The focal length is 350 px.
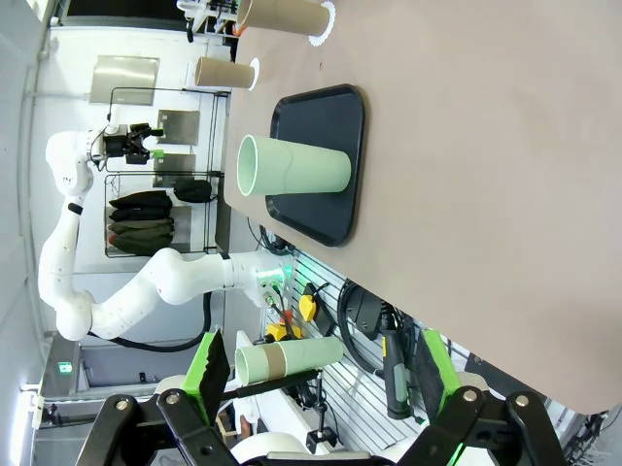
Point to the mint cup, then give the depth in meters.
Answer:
(293,167), 0.474 meters

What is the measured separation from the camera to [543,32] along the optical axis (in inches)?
9.56

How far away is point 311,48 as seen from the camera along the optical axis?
2.045 ft

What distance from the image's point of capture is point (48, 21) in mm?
2552

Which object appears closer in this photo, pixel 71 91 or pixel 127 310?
pixel 127 310

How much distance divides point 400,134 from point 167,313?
187.95 inches

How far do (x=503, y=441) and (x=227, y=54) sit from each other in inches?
185.21

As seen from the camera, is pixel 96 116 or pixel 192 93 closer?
pixel 96 116

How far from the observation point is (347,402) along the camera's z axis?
0.812 metres

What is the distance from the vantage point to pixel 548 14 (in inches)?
9.12

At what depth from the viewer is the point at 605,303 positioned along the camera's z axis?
22.0 centimetres

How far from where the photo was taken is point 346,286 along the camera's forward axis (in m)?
0.776

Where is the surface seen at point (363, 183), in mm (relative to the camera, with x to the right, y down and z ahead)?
(76, -88, 511)

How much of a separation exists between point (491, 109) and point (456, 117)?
1.90 inches

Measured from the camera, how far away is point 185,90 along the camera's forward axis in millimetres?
3844

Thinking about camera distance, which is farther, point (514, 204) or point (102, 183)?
point (102, 183)

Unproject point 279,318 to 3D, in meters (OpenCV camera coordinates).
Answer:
(-0.103, 0.234, 1.065)

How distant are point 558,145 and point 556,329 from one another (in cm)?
16.9
